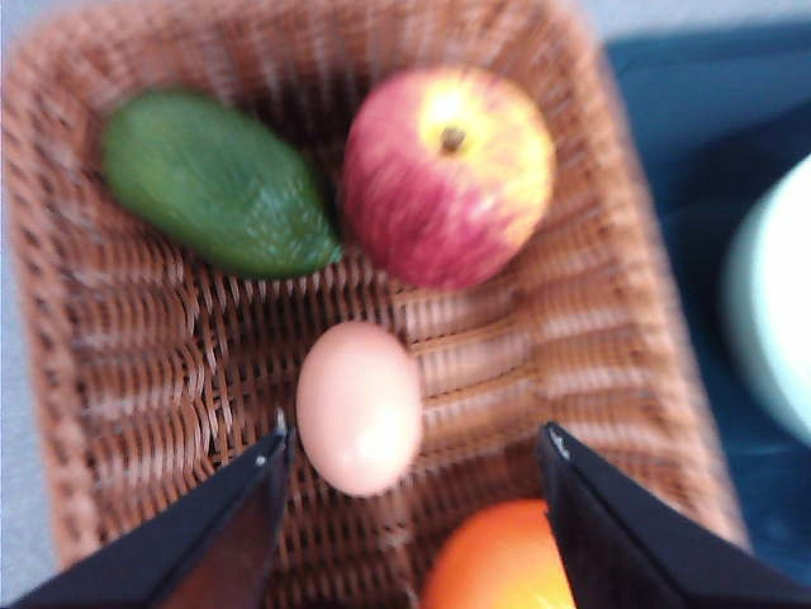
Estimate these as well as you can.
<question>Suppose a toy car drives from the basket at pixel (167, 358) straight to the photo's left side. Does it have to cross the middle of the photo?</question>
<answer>no</answer>
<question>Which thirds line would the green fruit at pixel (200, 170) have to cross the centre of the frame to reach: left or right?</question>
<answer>right</answer>
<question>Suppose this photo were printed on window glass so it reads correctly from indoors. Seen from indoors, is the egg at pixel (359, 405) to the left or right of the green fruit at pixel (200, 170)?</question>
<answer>right</answer>
